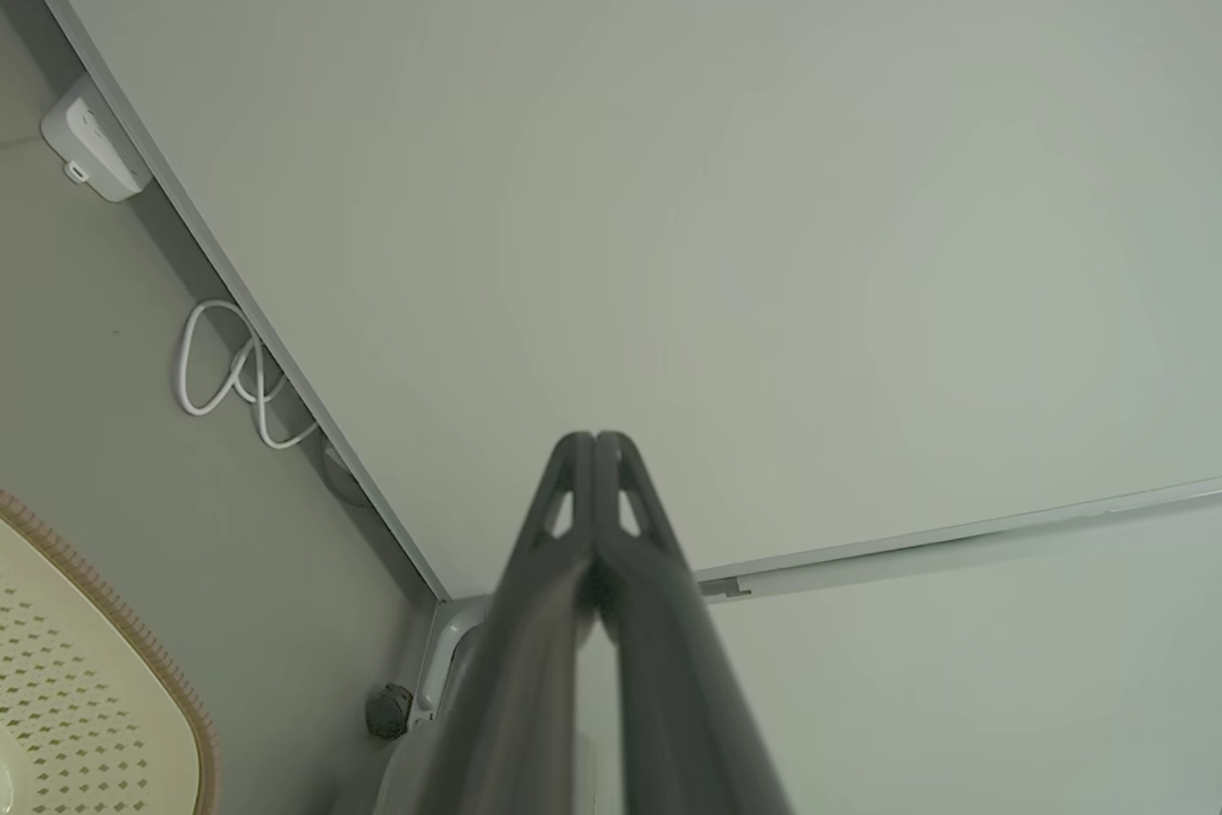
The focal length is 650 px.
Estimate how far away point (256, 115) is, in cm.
58.4
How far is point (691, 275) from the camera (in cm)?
65.8
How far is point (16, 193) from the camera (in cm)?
53.9
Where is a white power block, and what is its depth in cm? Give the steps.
Pixel: (87, 139)
Edge pixels: (66, 163), (120, 127)
Apparent size = √((120 - 66)² + (163 - 127)²) = 65 px
True size ≈ 5.9 cm
Distance from the camera = focal length × true size / apparent size = 650 × 5.9 / 65 = 59.0 cm
